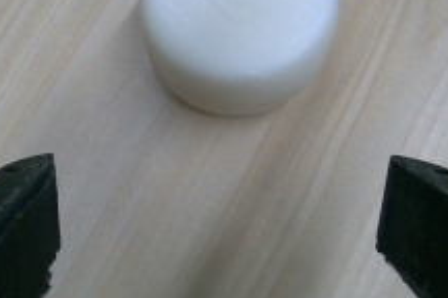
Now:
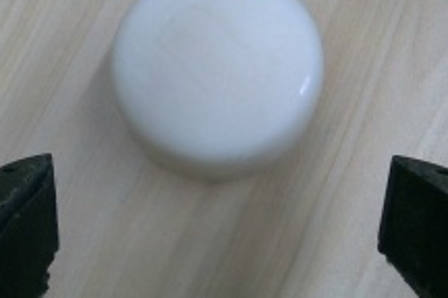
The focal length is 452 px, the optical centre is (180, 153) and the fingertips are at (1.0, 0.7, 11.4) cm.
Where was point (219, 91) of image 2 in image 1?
[241, 19]
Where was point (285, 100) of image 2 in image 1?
[304, 28]
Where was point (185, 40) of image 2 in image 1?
out of view
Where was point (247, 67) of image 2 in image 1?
out of view
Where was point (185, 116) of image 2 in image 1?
[209, 40]
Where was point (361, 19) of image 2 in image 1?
out of view
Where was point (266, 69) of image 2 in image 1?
[287, 1]
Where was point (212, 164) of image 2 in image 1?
[232, 85]
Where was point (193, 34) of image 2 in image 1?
out of view
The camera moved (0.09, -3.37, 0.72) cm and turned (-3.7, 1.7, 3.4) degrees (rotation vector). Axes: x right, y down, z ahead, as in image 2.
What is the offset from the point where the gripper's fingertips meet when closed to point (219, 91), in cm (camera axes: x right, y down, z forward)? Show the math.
In image 1: (241, 19)
Lens distortion: small
Corrected for the turn = (241, 19) rotated by (3.7, -1.7, -3.4) degrees = (220, -16)
Parallax in y = -16 - 91 = -107 px
Pixels from centre = -16 - 153 = -169 px
Depth = (focal length × move down - pixels from centre × move ahead) / parallax = (452 × (-3.37) - (-169) × 0.72) / (-107) = (-1523.24 - (-121.68)) / (-107) = -1401.56 / (-107) = 13.1 cm
Right of the camera = (x - centre x) × depth / focal length = (219 - 180) × 13.1 / 452 = 1.1 cm
Down from the camera = (y - centre y) × depth / focal length = (91 - 153) × 13.1 / 452 = -1.8 cm
From the fingertips = (right, down, depth) - fingertips = (1.1, -1.8, 13.1) - (1.0, 0.7, 11.4) = (0.1, -2.5, 1.7) cm
If I closed now, would that point be between the fingertips? no
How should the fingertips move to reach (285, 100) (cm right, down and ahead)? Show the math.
In image 1: (304, 28)
Lens distortion: small
Corrected for the turn = (304, 28) rotated by (3.7, -1.7, -3.4) degrees = (284, -10)
Parallax in y = -10 - 100 = -110 px
Pixels from centre = -10 - 153 = -163 px
Depth = (focal length × move down - pixels from centre × move ahead) / parallax = (452 × (-3.37) - (-163) × 0.72) / (-110) = (-1523.24 - (-117.36)) / (-110) = -1405.88 / (-110) = 12.8 cm
Right of the camera = (x - centre x) × depth / focal length = (285 - 180) × 12.8 / 452 = 3.0 cm
Down from the camera = (y - centre y) × depth / focal length = (100 - 153) × 12.8 / 452 = -1.5 cm
From the fingertips = (right, down, depth) - fingertips = (3.0, -1.5, 12.8) - (1.0, 0.7, 11.4) = (2.0, -2.2, 1.4) cm
If I closed now, would that point be between the fingertips? no
